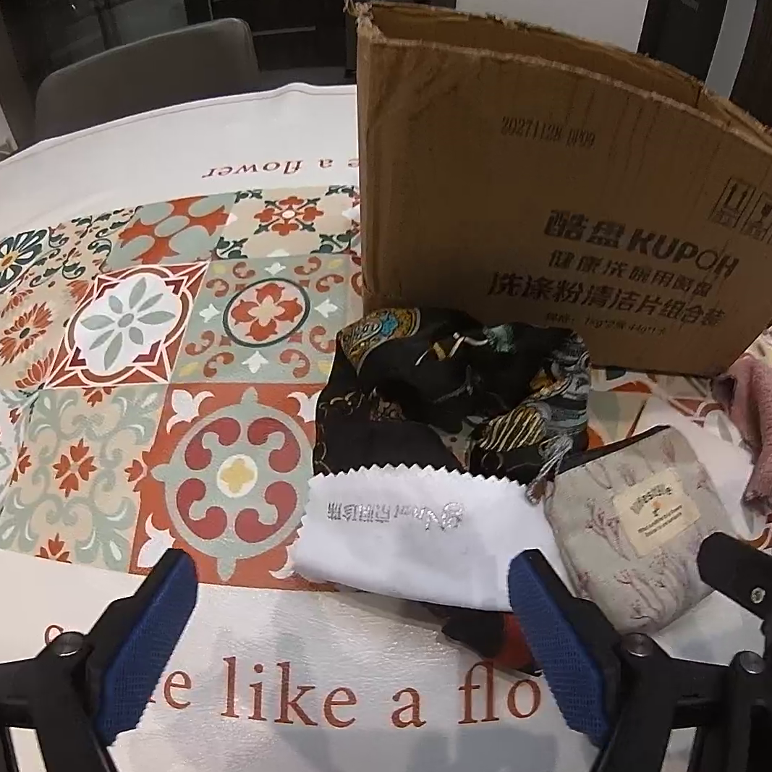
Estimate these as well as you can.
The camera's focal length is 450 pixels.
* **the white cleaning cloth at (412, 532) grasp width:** 5 cm
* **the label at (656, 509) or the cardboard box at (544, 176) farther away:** the label
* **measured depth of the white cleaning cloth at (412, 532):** 15 cm
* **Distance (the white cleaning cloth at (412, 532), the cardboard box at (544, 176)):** 13 cm
